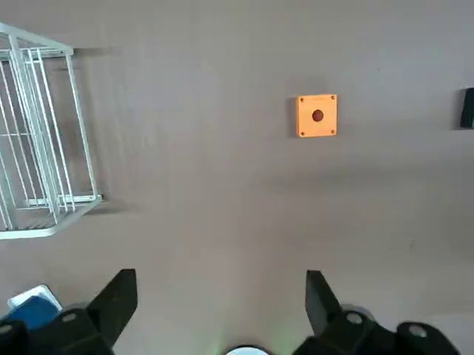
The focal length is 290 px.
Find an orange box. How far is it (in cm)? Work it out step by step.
Pixel: (316, 110)
Opposite edges: (316, 95), (316, 136)
Size in pixels = 136 - 95 = 41 px
True size: about 7.6 cm
Distance = focal length * true size / size in pixels = 290 * 7.6 / 41 = 53.8 cm
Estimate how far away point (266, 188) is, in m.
0.613
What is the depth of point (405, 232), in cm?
63.1
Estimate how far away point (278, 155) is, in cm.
59.5
